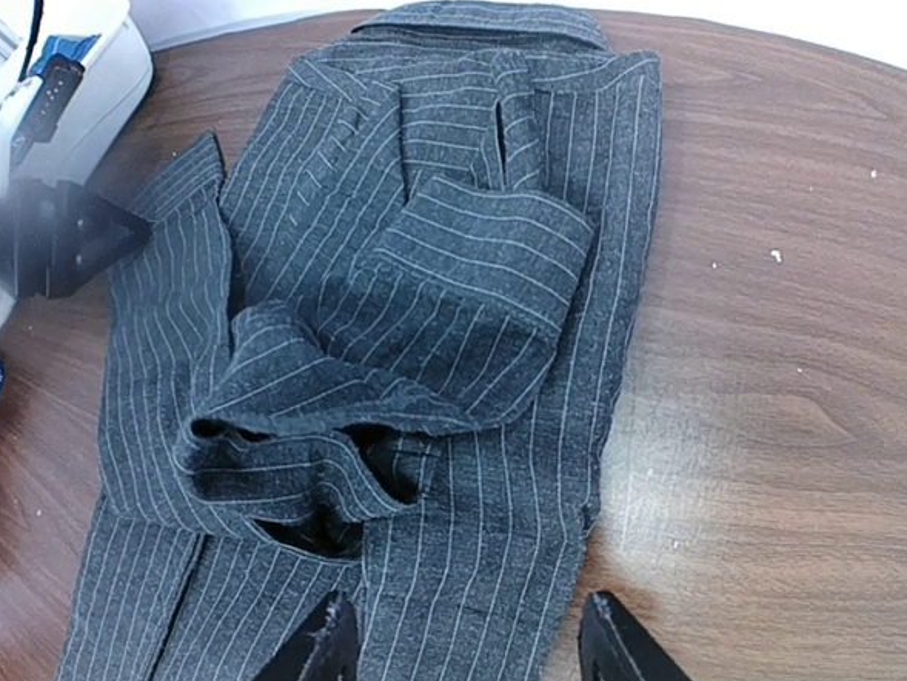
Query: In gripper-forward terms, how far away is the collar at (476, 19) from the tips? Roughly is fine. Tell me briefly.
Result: 264 mm from the fingertips.
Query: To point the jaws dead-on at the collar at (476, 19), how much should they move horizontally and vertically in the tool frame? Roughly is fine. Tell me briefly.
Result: 7 mm to the right and 155 mm up.
